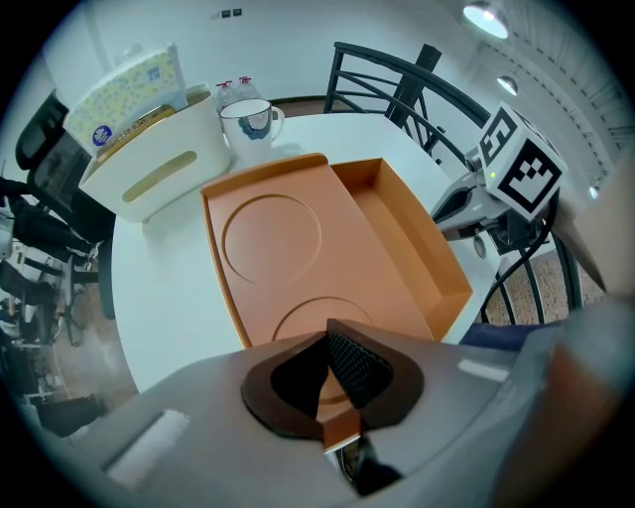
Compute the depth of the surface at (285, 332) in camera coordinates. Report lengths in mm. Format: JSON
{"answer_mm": 96}
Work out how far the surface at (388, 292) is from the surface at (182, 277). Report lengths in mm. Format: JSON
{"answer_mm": 239}
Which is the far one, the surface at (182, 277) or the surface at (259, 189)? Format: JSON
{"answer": "surface at (182, 277)"}
